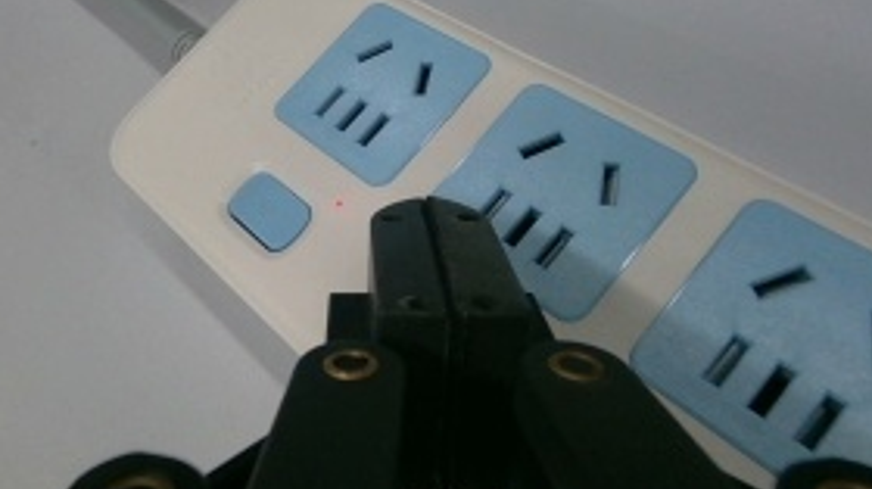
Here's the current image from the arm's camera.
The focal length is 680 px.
- Moving the white power strip away from the photo's centre by pulling: which side is the puller on, right or left?
Options: left | right
- left
- In normalised coordinates running from -1 at the right edge to +1 at the left edge, is the blue switch's horizontal coordinate negative or positive?
Options: negative | positive
- positive
- Suppose the image is a map with north at the top. Is the white power strip north of the blue switch?
Options: yes | no
- yes
- To get the white power strip out of the picture by the longest sideways route, do I slide it right or left?
Options: left | right
- right
